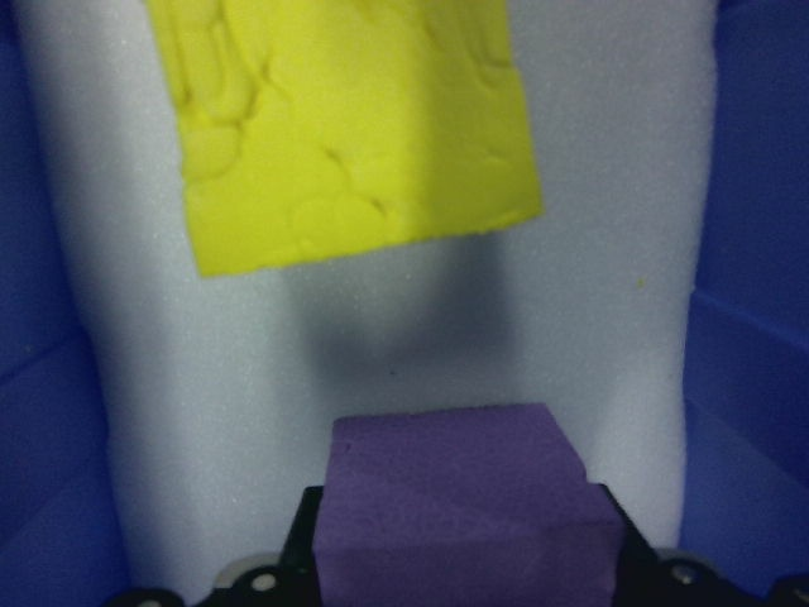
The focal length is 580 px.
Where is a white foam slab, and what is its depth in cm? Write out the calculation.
Location: (231, 373)
Edge pixels: (79, 300), (687, 300)
Span in pixels = 687 − 79 = 608 px
True span ≈ 16.8 cm
Depth = focal length × true span / span in pixels = 580 × 16.8 / 608 = 16.0 cm
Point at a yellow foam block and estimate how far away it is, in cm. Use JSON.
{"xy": [349, 127], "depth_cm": 9.7}
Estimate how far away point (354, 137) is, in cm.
9.7
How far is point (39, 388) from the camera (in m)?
0.140
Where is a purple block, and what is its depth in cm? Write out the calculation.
Location: (462, 506)
Edge pixels: (321, 505), (611, 505)
Span in pixels = 611 − 321 = 290 px
True span ≈ 6.2 cm
Depth = focal length × true span / span in pixels = 580 × 6.2 / 290 = 12.4 cm
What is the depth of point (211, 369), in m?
0.163
